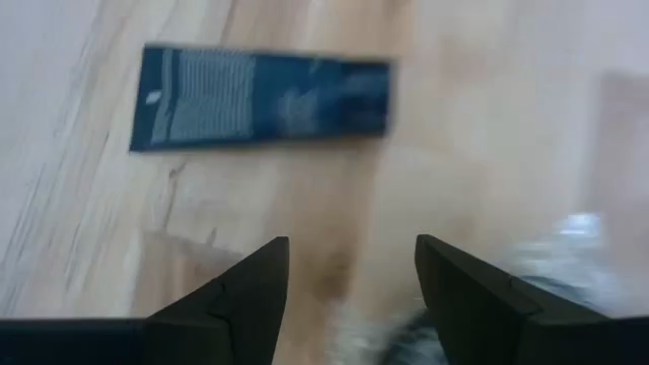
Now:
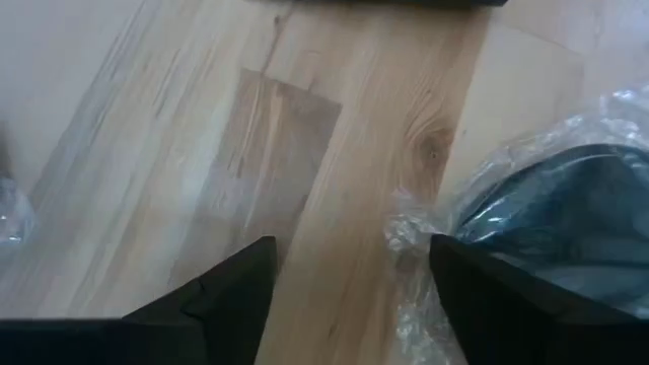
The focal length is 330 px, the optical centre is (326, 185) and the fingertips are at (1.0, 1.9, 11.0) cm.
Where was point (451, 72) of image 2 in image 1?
[349, 203]
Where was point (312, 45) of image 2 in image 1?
[209, 194]
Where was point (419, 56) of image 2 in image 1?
[316, 189]
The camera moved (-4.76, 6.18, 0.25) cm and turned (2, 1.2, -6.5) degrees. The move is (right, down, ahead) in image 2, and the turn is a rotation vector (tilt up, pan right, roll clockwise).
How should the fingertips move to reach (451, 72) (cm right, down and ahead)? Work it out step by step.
In image 1: (349, 203)
Lens distortion: small
With the camera's turn undone = (349, 203) rotated by (-2, -1.2, 6.5) degrees = (339, 217)
Shift in y = 217 - 72 = 145 px
Pixels from centre = 217 - 185 = 32 px
Depth = (focal length * move down - pixels from centre * move ahead) / shift = (330 * 6.18 - 32 * 0.25) / 145 = (2039.4 - 8) / 145 = 2031.4 / 145 = 14.0 cm
Right of the camera = (x - centre x) * depth / focal length = (451 - 326) * 14.0 / 330 = 5.3 cm
Down from the camera = (y - centre y) * depth / focal length = (72 - 185) * 14.0 / 330 = -4.8 cm
Offset = (right, down, depth) - fingertips = (5.3, -4.8, 14.0) - (1.0, 1.9, 11.0) = (4.3, -6.7, 3.0) cm
Would the fingertips close on that exact spot? no
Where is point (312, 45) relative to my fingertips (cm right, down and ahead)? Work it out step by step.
In image 1: (209, 194)
Lens distortion: small
With the camera's turn undone = (209, 194) rotated by (-2, -1.2, 6.5) degrees = (200, 192)
Shift in y = 192 - 45 = 147 px
Pixels from centre = 192 - 185 = 7 px
Depth = (focal length * move down - pixels from centre * move ahead) / shift = (330 * 6.18 - 7 * 0.25) / 147 = (2039.4 - 1.75) / 147 = 2037.65 / 147 = 13.9 cm
Right of the camera = (x - centre x) * depth / focal length = (312 - 326) * 13.9 / 330 = -0.6 cm
Down from the camera = (y - centre y) * depth / focal length = (45 - 185) * 13.9 / 330 = -5.9 cm
Offset = (right, down, depth) - fingertips = (-0.6, -5.9, 13.9) - (1.0, 1.9, 11.0) = (-1.6, -7.8, 2.9) cm
Would the fingertips close on that exact spot? no
